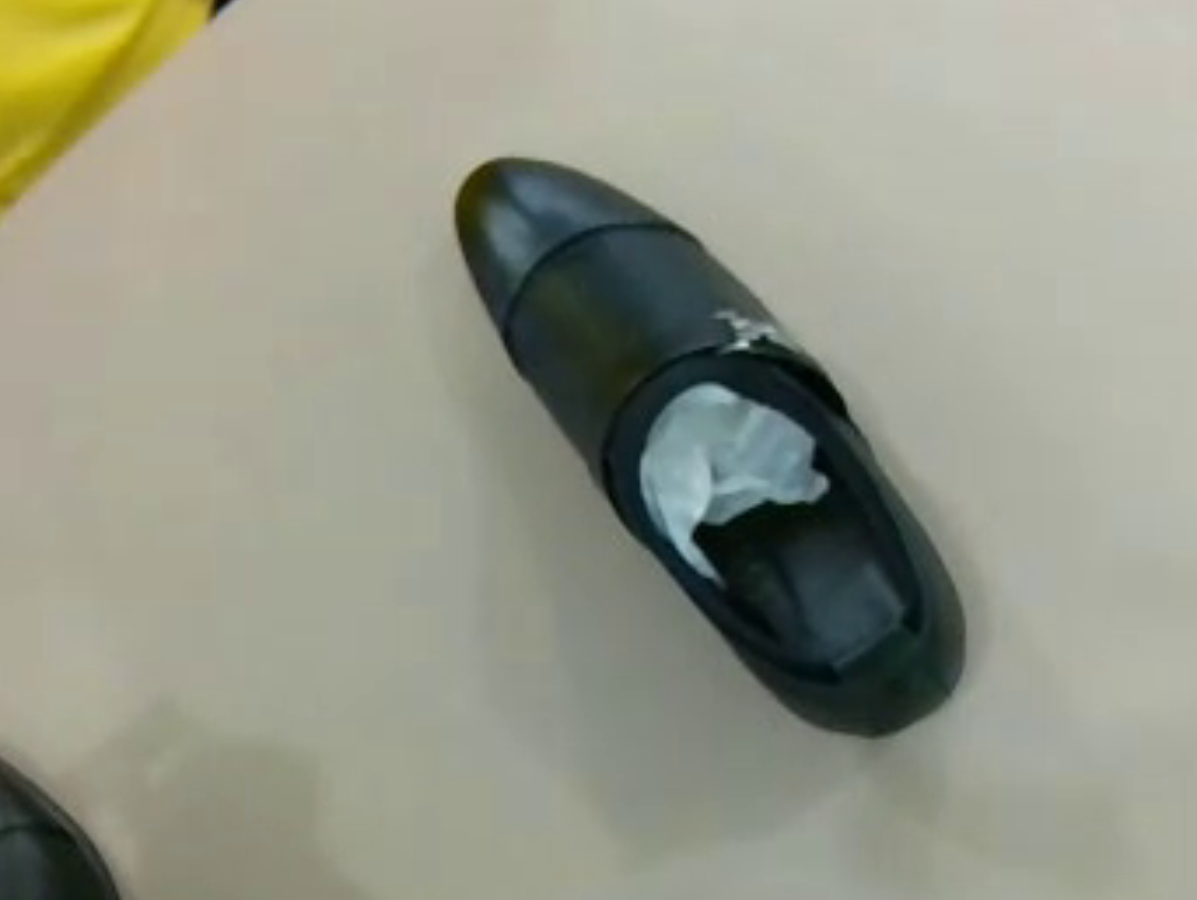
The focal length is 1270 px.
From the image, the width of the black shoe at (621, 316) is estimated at 7.9 cm.
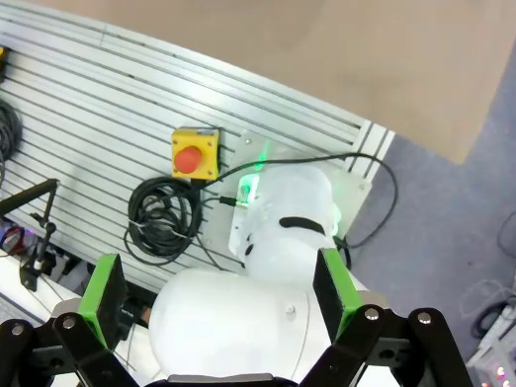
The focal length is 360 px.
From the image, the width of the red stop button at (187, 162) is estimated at 4.7 cm.
